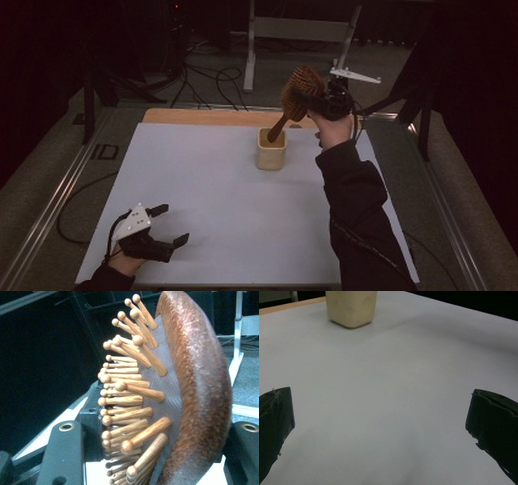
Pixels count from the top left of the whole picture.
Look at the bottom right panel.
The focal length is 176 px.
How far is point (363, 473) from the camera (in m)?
0.148
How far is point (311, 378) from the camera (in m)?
0.236
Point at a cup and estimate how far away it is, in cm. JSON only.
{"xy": [351, 306], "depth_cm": 32.6}
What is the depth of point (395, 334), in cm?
35.5
